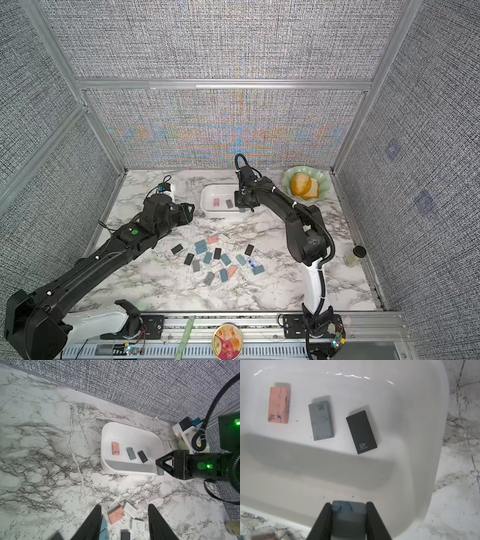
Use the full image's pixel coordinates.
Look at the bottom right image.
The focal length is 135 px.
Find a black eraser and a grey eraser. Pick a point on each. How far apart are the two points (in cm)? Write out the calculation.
Black eraser: pixel (361, 431), depth ≈ 16.0 cm
Grey eraser: pixel (322, 420), depth ≈ 16.8 cm
Gap across the image ≈ 4.9 cm
Depth gap = 16.8 − 16.0 = 0.8 cm
Straight-line distance = √(gap across the image² + depth gap²) = √(4.9² + 0.8²) = 5.0 cm
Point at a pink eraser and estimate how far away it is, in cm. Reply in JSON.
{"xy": [278, 405], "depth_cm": 17.7}
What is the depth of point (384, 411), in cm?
16.1
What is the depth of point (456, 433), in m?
0.15
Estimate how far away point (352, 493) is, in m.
0.17
